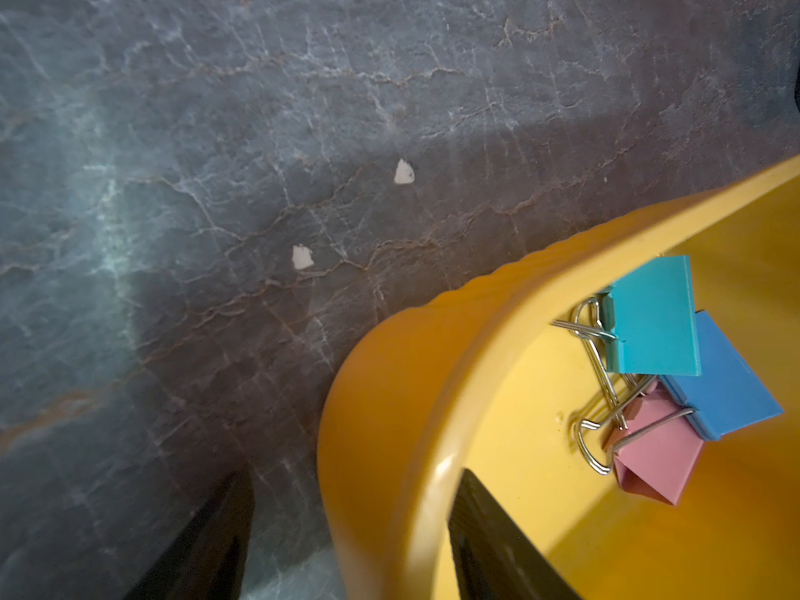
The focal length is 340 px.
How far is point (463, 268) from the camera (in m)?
0.133
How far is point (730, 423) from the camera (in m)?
0.167
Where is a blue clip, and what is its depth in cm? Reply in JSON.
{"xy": [732, 400], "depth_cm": 16.8}
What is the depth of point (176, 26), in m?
0.089
